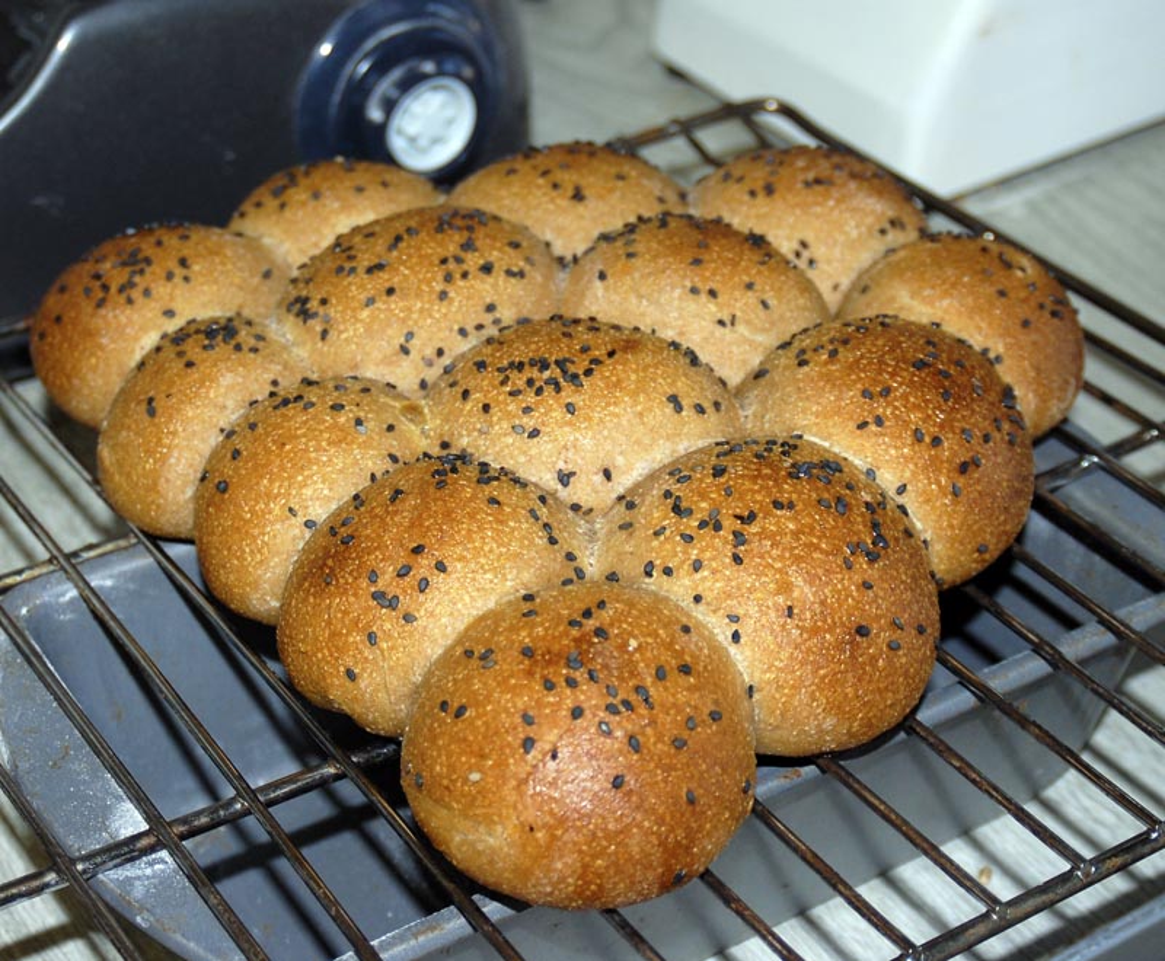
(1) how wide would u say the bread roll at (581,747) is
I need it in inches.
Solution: 2.6 in
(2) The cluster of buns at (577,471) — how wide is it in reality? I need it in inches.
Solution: It's about 8.2 in across.
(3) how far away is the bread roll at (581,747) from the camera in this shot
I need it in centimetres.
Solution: The camera is 41.7 cm from the bread roll at (581,747).
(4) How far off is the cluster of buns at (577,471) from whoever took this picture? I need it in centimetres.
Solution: Its depth is about 47.8 cm.
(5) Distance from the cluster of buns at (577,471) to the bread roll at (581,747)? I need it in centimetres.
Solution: Estimated: 8.0 cm.
